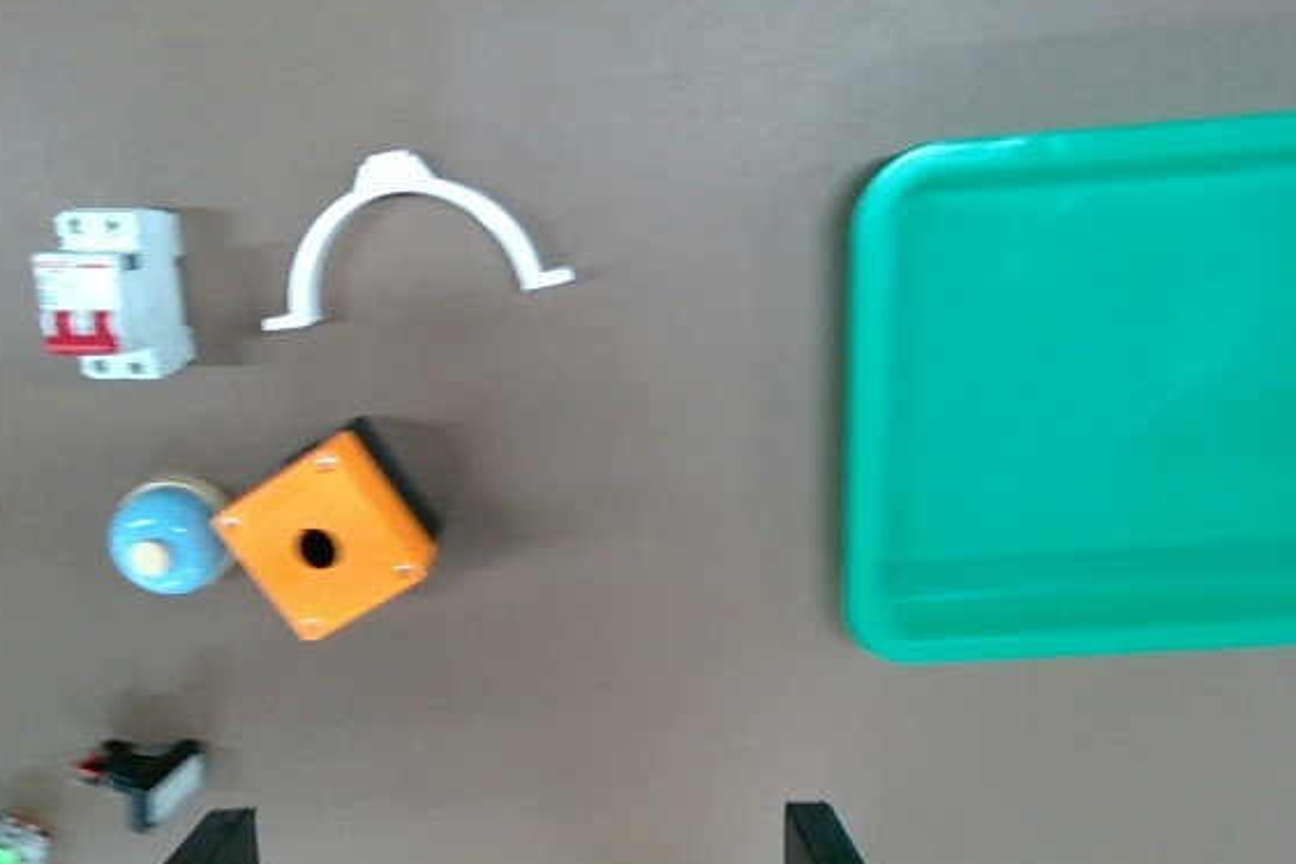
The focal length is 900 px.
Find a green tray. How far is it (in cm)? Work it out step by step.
Position in the image: (1080, 343)
Opposite edges: (1078, 132), (1078, 652)
Size in the image = 652 - 132 = 520 px
Physical size ≈ 26.5 cm
Distance = focal length · physical size / size in the image = 900 · 26.5 / 520 = 45.9 cm
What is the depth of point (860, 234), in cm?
41.2
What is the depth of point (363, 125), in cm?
42.3
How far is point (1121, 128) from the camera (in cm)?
38.5
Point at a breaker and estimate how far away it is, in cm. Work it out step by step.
Position in the image: (109, 289)
Opposite edges: (100, 208), (123, 378)
Size in the image = √((123 - 100)² + (378 - 208)²) = 172 px
Physical size ≈ 7.8 cm
Distance = focal length · physical size / size in the image = 900 · 7.8 / 172 = 40.8 cm
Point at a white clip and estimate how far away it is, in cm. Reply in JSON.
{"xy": [386, 174], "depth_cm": 41.7}
